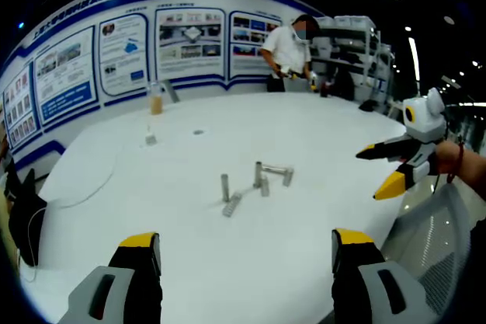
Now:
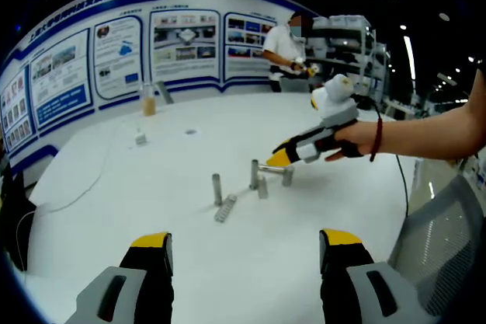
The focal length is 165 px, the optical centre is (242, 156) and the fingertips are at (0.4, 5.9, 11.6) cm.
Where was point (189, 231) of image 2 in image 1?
[196, 228]
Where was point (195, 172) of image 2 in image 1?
[203, 172]
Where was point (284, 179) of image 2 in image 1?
[285, 179]
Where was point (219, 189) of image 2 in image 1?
[226, 188]
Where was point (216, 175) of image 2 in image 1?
[224, 175]
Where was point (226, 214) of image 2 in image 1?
[233, 209]
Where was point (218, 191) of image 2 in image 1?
[226, 189]
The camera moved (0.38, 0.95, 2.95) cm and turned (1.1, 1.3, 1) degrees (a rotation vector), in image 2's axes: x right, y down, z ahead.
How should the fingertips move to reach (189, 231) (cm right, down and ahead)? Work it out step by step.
In image 1: (196, 228)
Lens distortion: too large to triangulate
Depth ≈ 21.2 cm
Right of the camera ≈ -7.7 cm
Down from the camera ≈ 10.9 cm
From the fingertips = (right, down, depth) - fingertips = (-7.7, 10.9, 21.2) - (0.4, 5.9, 11.6) = (-8.1, 5.0, 9.6) cm
Would closing now pinch that exact spot? no
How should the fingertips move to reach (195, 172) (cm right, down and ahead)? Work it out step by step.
In image 1: (203, 172)
Lens distortion: small
With the camera's turn undone = (203, 172) rotated by (-1.1, -1.3, -1) degrees = (199, 176)
Disparity in x = 199 - 195 = 4 px, too small to triangulate
Depth ≈ 33.8 cm
Right of the camera ≈ -10.0 cm
Down from the camera ≈ 3.5 cm
From the fingertips = (right, down, depth) - fingertips = (-10.0, 3.5, 33.8) - (0.4, 5.9, 11.6) = (-10.4, -2.4, 22.2) cm
Would closing now pinch that exact spot? no
